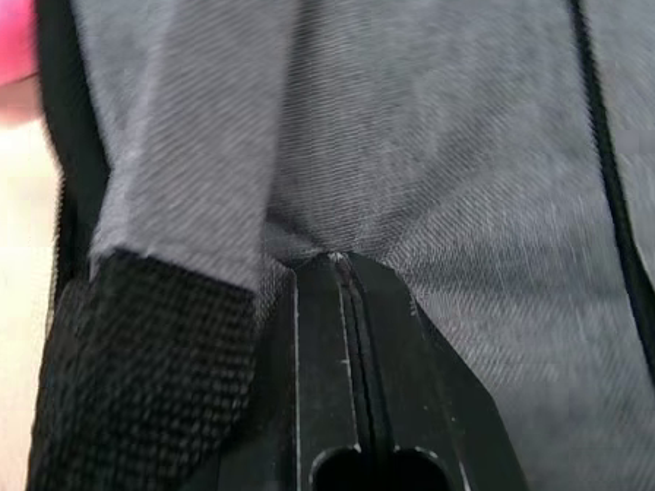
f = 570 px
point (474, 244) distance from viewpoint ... 9.3 centimeters
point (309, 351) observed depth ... 6.7 centimeters
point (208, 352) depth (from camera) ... 6.1 centimeters
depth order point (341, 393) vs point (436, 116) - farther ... Point (436, 116)
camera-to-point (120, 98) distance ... 9.2 centimeters
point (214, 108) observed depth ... 7.4 centimeters
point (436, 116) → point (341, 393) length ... 5.2 centimeters
